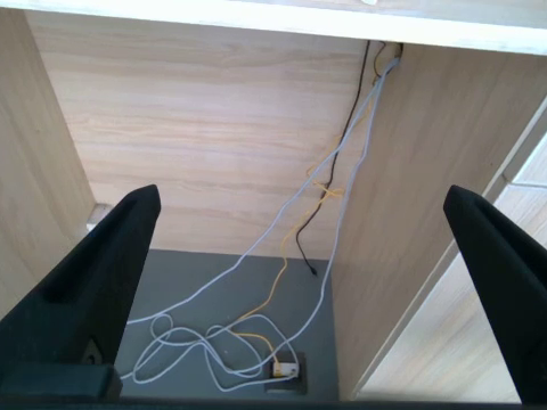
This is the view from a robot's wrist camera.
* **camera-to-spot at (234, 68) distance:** 864 millimeters
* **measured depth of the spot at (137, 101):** 938 millimeters
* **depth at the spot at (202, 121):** 967 millimeters
